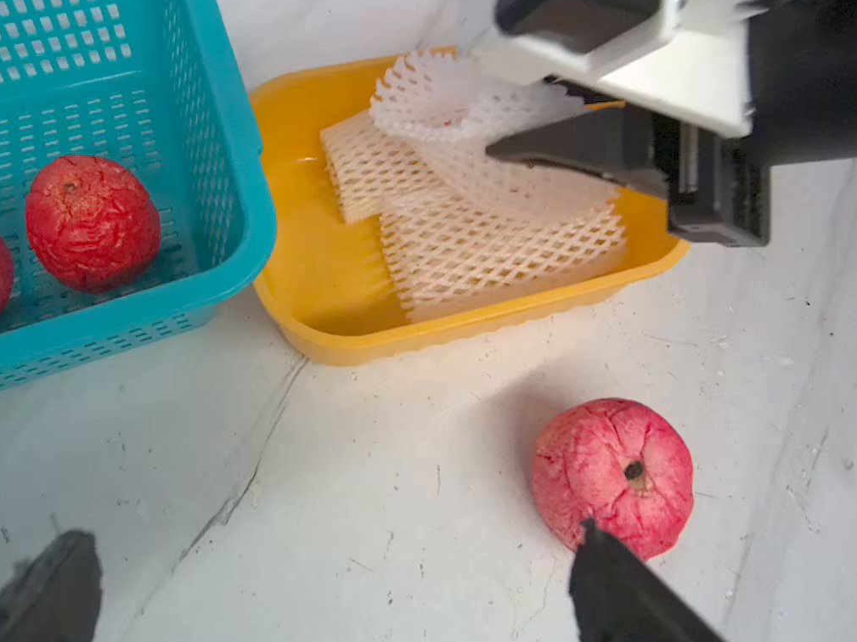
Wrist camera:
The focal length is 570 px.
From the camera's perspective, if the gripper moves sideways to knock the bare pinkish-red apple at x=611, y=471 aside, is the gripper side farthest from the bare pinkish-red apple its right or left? Left.
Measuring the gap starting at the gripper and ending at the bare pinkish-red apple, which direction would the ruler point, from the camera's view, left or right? Right.
